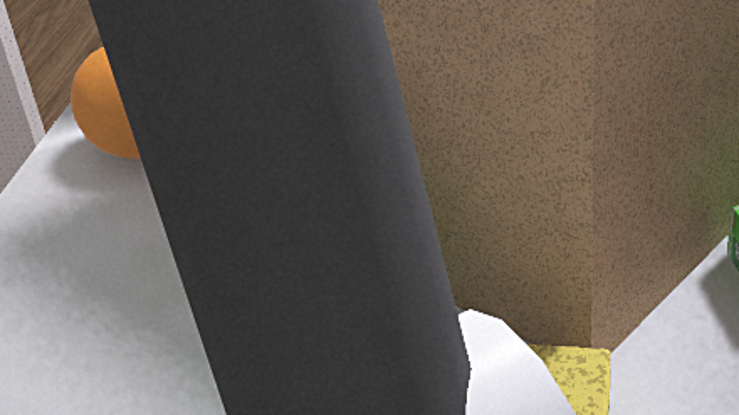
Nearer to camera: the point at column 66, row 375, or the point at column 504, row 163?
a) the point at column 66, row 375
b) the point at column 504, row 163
b

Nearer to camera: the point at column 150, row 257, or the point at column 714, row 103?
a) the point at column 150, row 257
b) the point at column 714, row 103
b

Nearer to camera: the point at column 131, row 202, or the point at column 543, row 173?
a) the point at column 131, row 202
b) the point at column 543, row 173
b

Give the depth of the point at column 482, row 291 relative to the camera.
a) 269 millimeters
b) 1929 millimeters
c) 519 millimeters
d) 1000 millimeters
c

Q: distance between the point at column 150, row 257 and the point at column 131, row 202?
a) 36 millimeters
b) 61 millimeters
b

